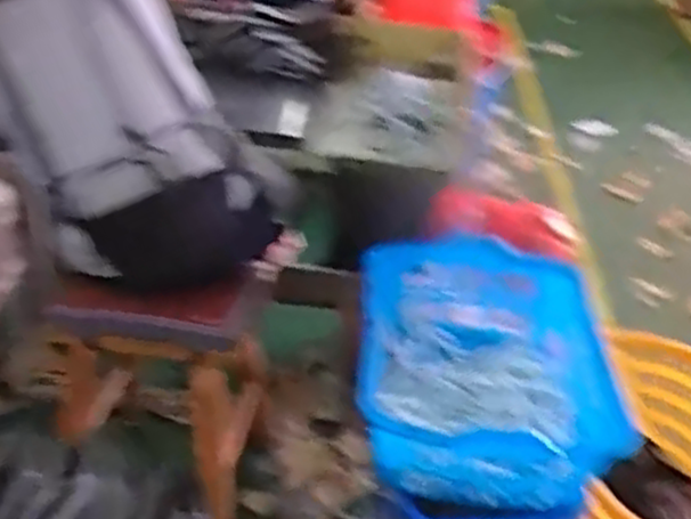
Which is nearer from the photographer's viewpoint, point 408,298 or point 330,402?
point 408,298

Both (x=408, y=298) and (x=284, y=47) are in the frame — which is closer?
(x=408, y=298)

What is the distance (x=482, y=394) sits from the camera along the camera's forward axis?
149.0cm

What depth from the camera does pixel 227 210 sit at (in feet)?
4.88

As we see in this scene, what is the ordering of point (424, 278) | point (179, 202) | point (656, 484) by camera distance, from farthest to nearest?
point (656, 484), point (424, 278), point (179, 202)

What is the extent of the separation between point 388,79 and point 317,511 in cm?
90.6

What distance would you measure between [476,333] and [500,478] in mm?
406

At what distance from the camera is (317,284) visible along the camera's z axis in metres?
2.25

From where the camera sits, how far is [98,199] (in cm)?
149.3

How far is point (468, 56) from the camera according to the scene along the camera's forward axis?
2015 millimetres

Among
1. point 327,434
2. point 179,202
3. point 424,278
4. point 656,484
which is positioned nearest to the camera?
point 179,202

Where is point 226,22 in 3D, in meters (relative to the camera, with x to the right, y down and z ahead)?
(-0.257, -0.512, 1.897)

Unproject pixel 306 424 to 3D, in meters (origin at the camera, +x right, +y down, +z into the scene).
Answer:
(-0.090, 0.377, 2.026)

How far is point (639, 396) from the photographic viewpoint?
6.239ft

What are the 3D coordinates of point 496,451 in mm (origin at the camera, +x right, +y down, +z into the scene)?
(221, 280, 1294)

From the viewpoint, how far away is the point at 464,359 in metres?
1.64

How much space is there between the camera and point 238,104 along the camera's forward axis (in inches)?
80.37

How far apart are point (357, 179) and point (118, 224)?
512mm

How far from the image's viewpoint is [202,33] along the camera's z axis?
188.6 centimetres

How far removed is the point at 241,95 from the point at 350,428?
80.1cm

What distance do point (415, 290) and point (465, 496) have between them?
45.1 centimetres

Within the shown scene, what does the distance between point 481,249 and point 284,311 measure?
2.545 feet
